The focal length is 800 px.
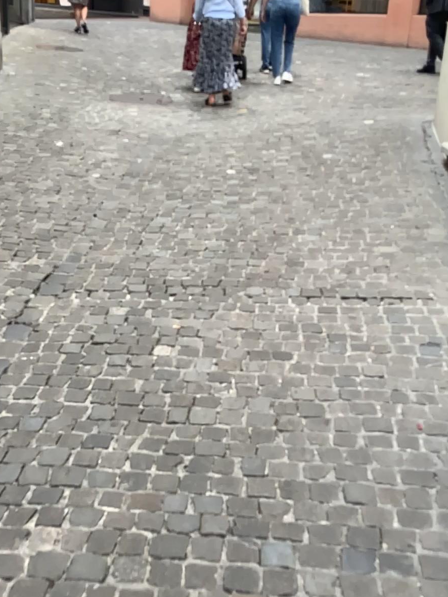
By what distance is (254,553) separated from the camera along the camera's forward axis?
2155 millimetres

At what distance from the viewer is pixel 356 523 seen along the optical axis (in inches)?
89.9

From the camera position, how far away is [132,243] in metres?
4.55

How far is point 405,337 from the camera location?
136 inches

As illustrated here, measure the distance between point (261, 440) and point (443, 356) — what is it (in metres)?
1.00

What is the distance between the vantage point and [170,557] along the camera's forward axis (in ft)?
7.01

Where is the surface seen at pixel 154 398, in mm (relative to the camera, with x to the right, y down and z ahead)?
(-256, 372, 2955)

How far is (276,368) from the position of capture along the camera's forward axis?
3.19 m

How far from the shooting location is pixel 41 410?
287 centimetres

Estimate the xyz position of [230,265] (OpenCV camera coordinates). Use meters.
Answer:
(0.04, -0.17, 4.25)

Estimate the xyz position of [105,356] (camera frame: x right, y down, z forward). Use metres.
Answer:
(-0.49, 0.24, 3.27)

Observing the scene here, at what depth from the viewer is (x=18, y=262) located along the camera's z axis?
4252mm

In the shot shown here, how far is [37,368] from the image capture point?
10.4ft

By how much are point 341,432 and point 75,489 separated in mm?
925
